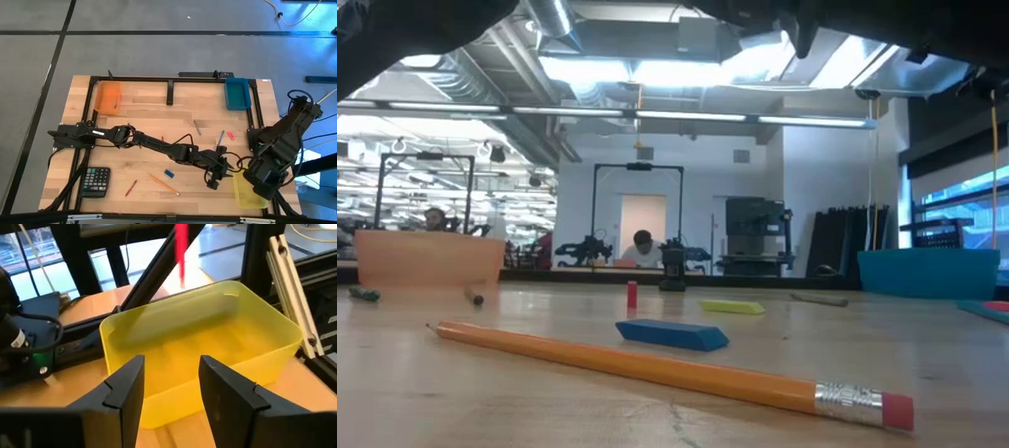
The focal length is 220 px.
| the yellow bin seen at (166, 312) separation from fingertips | 18 centimetres. |
